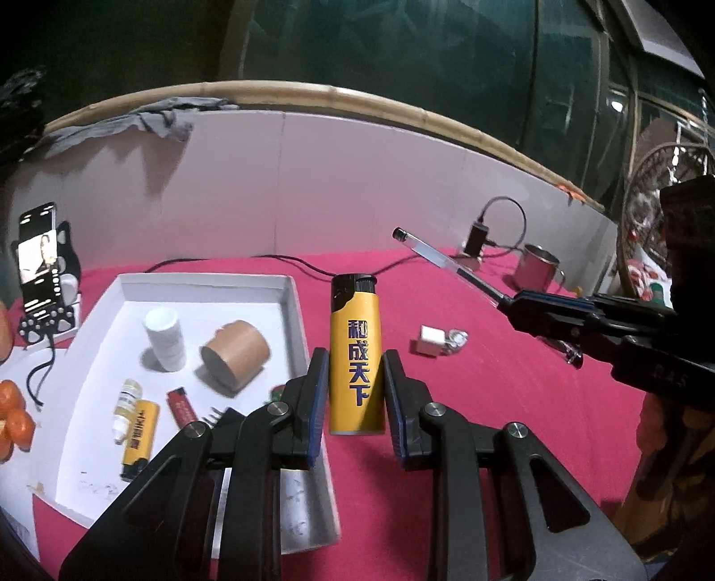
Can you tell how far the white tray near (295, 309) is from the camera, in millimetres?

Around 299 mm

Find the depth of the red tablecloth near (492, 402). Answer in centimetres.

Around 26.0 cm

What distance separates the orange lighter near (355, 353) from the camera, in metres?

Around 0.114 m

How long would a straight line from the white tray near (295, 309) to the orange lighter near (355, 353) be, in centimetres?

Around 19.6 cm

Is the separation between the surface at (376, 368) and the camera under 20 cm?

Yes

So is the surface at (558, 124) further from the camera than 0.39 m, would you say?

Yes

